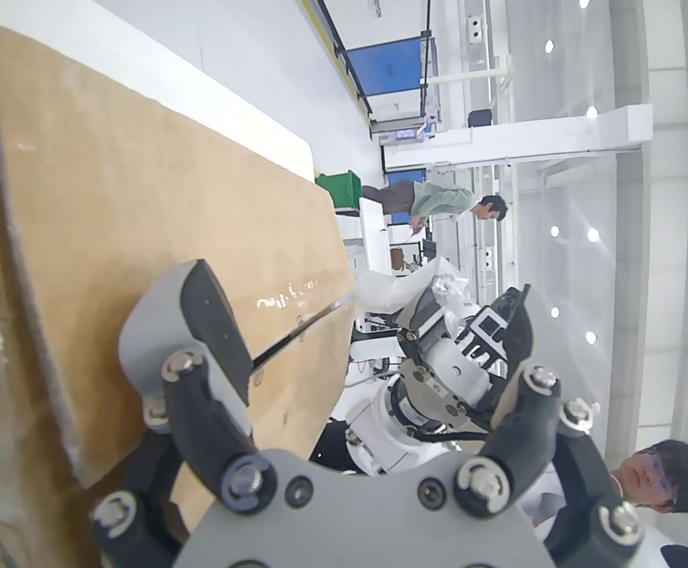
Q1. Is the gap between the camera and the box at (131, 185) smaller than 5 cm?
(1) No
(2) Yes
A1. 1

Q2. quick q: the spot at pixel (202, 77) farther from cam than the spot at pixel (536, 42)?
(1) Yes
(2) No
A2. 2

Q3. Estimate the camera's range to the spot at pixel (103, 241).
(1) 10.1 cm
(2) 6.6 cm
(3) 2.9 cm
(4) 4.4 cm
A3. 1

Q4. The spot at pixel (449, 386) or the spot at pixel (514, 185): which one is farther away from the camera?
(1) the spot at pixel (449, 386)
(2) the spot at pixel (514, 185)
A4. 2

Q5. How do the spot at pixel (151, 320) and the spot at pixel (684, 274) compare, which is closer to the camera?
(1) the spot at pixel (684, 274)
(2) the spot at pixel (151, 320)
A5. 2

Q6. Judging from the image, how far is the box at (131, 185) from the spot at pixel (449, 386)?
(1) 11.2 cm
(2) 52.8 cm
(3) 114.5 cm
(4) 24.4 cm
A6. 4

